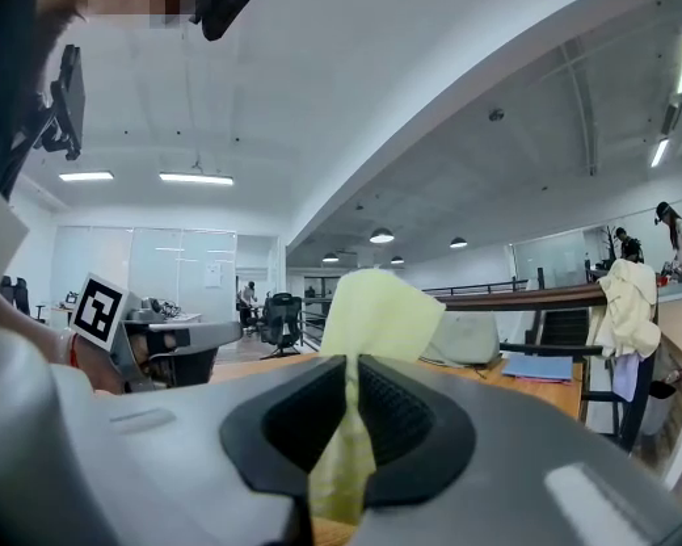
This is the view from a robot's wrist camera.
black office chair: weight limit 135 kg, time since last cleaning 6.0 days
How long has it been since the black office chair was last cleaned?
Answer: 6.0 days
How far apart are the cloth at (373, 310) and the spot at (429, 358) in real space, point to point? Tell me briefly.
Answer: Around 2.4 ft, point to point.
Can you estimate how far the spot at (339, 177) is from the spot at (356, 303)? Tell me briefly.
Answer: Roughly 7.1 ft in a straight line.
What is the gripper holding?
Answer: A pale yellow cloth-like piece
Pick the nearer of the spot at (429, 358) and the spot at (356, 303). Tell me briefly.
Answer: Pretty sure it's the spot at (356, 303).
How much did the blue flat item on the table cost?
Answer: The photo doesn't show its price, so I can't tell.
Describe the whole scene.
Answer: A gripper is in the foreground above a wooden table in a bright, white-walled office with glass partitions and ceiling lights. A black-and-white square marker is on a device at the left, and fabric hangs over a railing or chair at the right. A few people are in the background.
